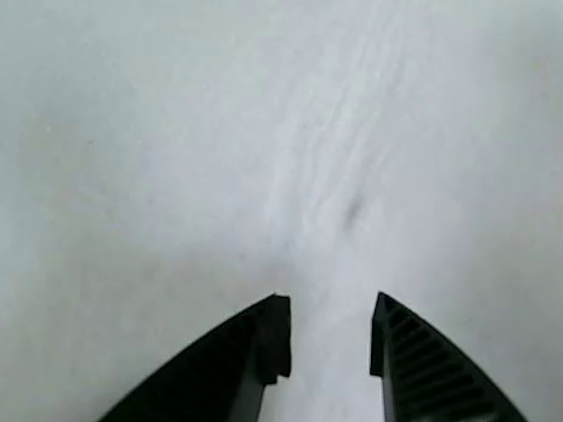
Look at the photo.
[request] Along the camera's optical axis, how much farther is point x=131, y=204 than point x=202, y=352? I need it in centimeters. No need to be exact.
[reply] 8
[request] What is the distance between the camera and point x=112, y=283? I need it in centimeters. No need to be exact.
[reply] 18
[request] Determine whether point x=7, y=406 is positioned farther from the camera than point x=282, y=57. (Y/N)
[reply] N
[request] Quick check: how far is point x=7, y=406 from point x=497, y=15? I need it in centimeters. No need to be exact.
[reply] 21
